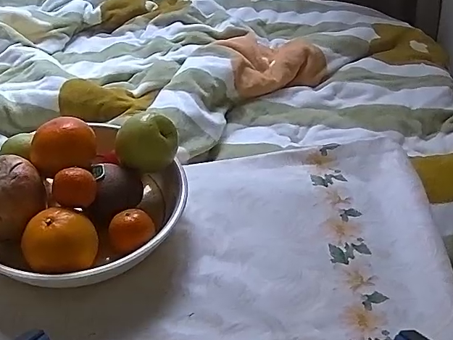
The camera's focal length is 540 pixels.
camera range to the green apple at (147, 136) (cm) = 44
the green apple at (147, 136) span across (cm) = 5
